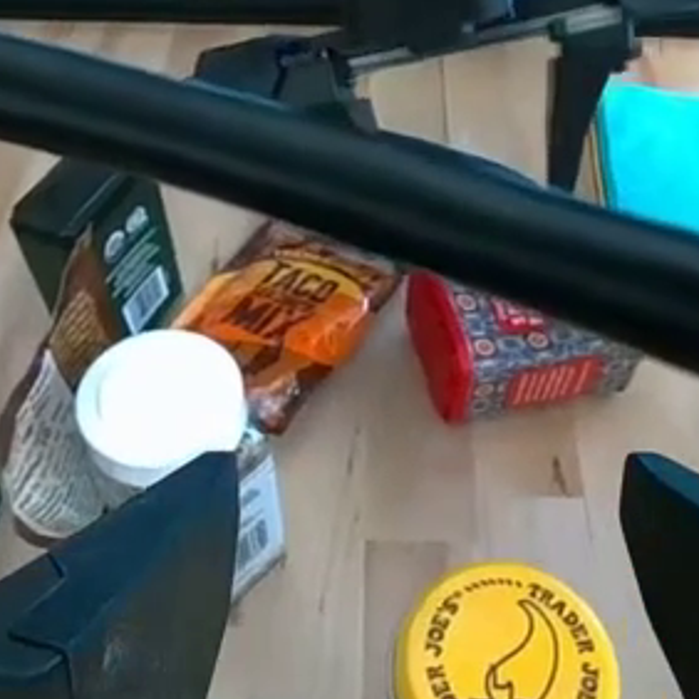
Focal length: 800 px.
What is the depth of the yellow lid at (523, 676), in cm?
17.2
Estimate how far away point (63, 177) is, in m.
0.306
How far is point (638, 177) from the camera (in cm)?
41.3
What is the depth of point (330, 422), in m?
0.337
